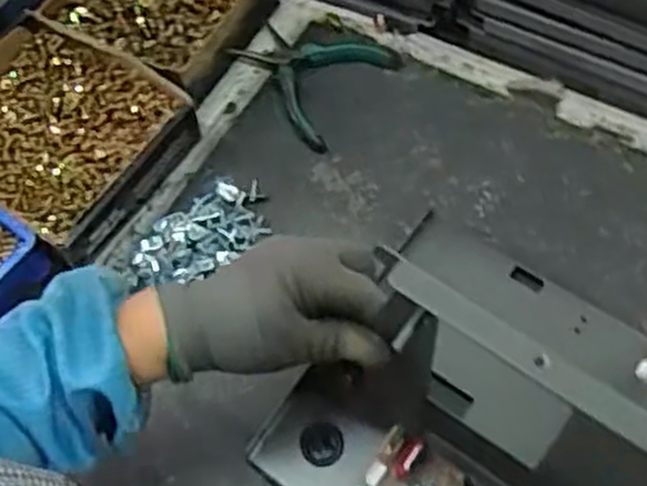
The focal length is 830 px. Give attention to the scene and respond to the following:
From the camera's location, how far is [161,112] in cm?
71.3

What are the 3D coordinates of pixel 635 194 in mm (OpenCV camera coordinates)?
(253, -40, 679)

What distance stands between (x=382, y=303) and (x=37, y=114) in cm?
42.7

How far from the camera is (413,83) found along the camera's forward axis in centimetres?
75.1

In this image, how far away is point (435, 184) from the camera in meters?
0.700

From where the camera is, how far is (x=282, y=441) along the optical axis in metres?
0.604

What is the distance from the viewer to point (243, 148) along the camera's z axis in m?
0.731

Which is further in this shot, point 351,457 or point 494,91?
point 494,91

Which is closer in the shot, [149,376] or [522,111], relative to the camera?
[149,376]

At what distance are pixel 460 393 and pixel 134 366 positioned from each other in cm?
24.3

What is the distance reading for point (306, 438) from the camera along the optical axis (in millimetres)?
601

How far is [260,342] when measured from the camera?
0.485 metres

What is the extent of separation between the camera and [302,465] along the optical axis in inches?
23.55

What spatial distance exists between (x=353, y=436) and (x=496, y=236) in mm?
199

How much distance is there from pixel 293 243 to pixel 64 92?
1.179ft

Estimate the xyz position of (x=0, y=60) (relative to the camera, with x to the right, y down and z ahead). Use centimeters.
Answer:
(-30.1, -17.0, 75.6)

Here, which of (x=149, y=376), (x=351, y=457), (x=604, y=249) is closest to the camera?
(x=149, y=376)

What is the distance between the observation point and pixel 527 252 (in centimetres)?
66.8

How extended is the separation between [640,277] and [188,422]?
0.363m

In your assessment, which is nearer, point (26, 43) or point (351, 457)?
point (351, 457)

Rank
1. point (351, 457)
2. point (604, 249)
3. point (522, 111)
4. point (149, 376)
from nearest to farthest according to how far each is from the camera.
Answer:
1. point (149, 376)
2. point (351, 457)
3. point (604, 249)
4. point (522, 111)

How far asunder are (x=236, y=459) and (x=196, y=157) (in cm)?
27.0

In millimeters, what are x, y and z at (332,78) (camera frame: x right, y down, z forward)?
(8, -152, 759)
